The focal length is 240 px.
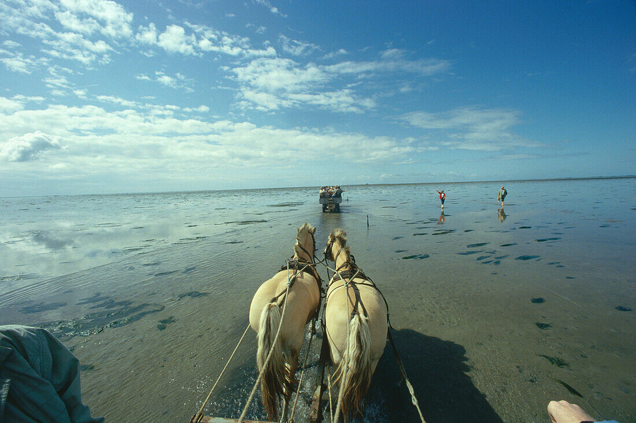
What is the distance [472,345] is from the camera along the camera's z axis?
4.29 meters

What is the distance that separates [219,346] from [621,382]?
6.20 meters

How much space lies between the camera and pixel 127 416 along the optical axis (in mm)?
3199

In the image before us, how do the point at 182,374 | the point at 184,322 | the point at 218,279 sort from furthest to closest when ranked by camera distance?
the point at 218,279 > the point at 184,322 > the point at 182,374

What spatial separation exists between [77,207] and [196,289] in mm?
65499

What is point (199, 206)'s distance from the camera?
41438mm

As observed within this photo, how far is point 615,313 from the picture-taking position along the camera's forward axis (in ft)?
16.3

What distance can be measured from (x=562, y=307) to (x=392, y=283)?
366 cm

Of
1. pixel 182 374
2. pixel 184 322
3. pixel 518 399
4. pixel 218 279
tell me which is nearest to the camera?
pixel 518 399

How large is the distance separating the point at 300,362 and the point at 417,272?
513 cm

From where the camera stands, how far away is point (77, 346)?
15.1 ft

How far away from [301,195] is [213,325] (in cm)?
7526

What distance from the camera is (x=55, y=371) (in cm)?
150

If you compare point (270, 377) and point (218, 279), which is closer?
point (270, 377)

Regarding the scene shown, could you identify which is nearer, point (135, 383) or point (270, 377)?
point (270, 377)

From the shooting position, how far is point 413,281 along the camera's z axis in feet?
23.1

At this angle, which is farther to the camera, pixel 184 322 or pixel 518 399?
pixel 184 322

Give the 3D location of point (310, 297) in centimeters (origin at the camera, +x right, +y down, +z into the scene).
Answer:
(-10, 125, 348)

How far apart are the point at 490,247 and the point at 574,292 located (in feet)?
14.0

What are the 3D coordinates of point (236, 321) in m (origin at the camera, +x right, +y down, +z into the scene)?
(-1.81, 2.43, 5.31)

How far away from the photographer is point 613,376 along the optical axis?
3457 millimetres

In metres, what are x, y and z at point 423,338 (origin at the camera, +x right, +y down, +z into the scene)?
(2.01, 2.42, 4.57)

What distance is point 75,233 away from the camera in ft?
58.2
